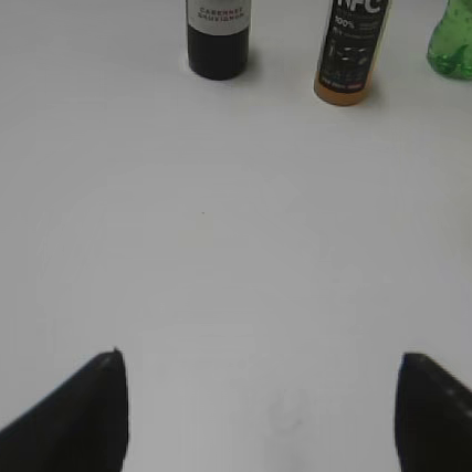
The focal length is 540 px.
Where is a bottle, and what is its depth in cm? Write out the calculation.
Pixel: (218, 22)
Opposite edges: (188, 39), (248, 39)
Size in the image = 248 − 188 = 60 px
Actual size ≈ 5.8 cm
Distance = focal length × actual size ÷ size in the image = 540 × 5.8 ÷ 60 = 52.2 cm
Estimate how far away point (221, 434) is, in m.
0.333
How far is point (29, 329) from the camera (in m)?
0.375
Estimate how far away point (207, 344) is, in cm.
37.0
